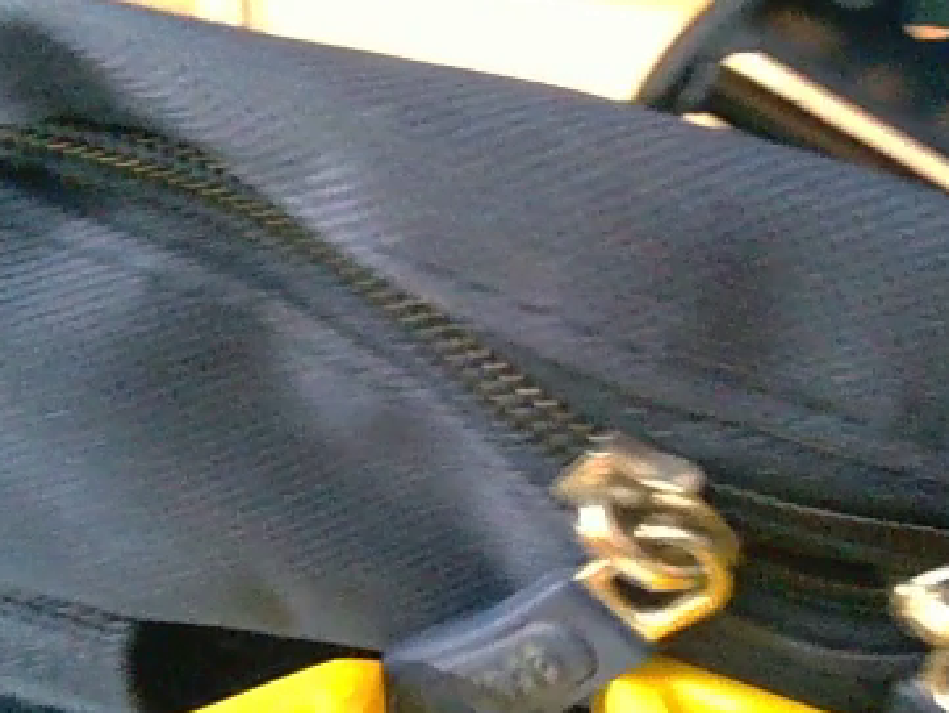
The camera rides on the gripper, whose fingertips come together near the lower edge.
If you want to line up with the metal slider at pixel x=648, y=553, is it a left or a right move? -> right
